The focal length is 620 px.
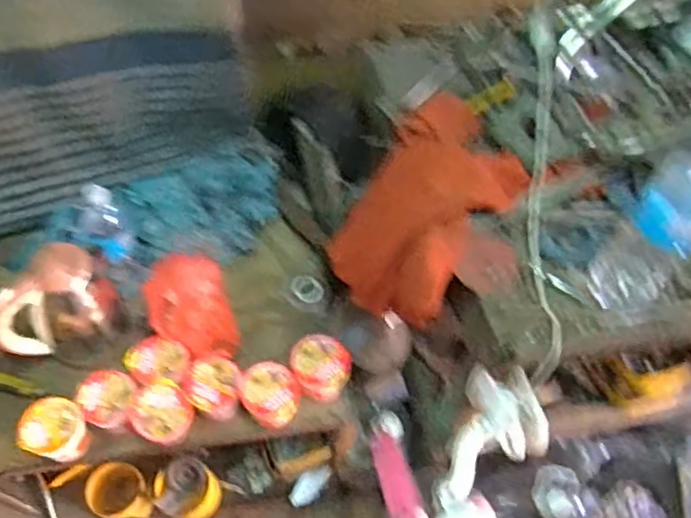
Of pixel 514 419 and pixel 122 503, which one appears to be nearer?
pixel 514 419

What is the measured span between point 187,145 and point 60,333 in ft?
1.427

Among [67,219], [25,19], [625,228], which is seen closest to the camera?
[625,228]

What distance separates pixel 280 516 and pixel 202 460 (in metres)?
0.258

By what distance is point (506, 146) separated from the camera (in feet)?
3.066

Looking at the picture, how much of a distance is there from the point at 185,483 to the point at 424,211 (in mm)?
692

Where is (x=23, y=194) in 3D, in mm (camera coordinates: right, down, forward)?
(-610, -118, 1144)

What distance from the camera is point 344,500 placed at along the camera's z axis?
133.1 cm

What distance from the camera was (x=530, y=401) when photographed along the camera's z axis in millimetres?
835

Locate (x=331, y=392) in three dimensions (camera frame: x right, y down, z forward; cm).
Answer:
(-2.4, 22.0, 98.8)

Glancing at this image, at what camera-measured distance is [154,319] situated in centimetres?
97.2

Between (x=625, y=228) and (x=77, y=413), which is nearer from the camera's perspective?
(x=625, y=228)

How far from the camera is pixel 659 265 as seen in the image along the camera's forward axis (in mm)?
771

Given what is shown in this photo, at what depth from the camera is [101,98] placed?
110.3cm

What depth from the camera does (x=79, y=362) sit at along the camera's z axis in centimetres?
98.8

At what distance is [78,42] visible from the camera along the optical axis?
3.342 feet

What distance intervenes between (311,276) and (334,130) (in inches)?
11.94

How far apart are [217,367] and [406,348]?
0.342 m

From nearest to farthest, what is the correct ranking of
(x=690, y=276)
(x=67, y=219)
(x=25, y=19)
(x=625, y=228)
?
1. (x=625, y=228)
2. (x=690, y=276)
3. (x=25, y=19)
4. (x=67, y=219)

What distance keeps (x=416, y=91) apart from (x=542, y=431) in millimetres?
557

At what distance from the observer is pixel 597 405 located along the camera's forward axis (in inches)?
43.33

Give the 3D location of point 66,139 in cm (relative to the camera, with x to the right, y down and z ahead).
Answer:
(-51.2, -21.5, 112.8)

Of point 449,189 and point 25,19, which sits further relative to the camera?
point 25,19
